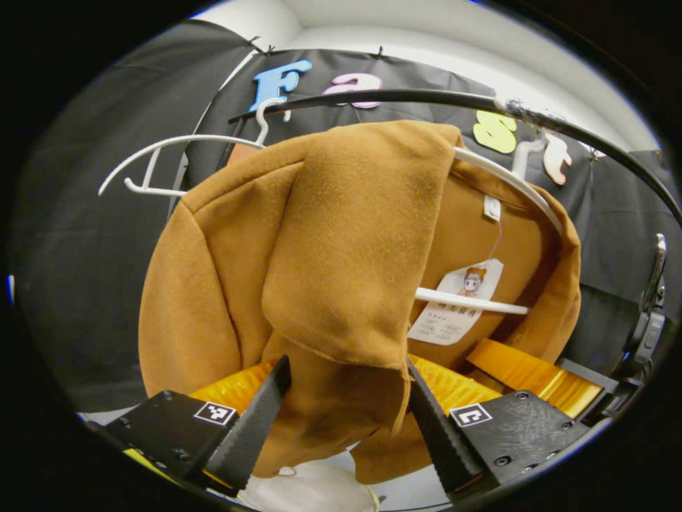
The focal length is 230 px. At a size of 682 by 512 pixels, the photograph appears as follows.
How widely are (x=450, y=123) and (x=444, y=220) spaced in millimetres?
726

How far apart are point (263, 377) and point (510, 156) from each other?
0.916 metres

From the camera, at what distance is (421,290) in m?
0.125

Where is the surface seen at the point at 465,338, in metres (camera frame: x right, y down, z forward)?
(0.094, 0.070, 0.143)

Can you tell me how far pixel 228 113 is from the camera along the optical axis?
2.226ft

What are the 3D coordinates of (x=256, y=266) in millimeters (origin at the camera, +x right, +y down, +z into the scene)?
(-40, 5, 104)

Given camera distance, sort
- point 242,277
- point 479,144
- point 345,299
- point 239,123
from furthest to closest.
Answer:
1. point 479,144
2. point 239,123
3. point 242,277
4. point 345,299

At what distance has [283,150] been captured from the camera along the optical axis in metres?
0.091

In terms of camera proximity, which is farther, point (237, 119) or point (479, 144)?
point (479, 144)

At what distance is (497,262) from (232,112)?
40.96 inches

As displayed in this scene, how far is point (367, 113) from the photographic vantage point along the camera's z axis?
24.75 inches

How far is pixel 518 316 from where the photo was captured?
0.138m

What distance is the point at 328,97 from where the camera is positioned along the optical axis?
18.8cm

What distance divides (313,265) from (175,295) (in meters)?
0.077

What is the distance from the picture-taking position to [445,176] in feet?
0.257

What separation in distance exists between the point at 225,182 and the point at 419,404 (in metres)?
0.148

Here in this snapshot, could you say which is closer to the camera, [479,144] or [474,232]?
[474,232]

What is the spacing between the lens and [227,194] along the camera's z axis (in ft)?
0.304

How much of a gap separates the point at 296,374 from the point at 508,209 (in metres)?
0.177

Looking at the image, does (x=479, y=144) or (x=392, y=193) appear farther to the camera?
(x=479, y=144)

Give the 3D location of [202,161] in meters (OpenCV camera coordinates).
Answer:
(-0.547, -0.424, 0.701)

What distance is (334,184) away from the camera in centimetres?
8.2

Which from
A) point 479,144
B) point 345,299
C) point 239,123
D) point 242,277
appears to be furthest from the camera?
point 479,144
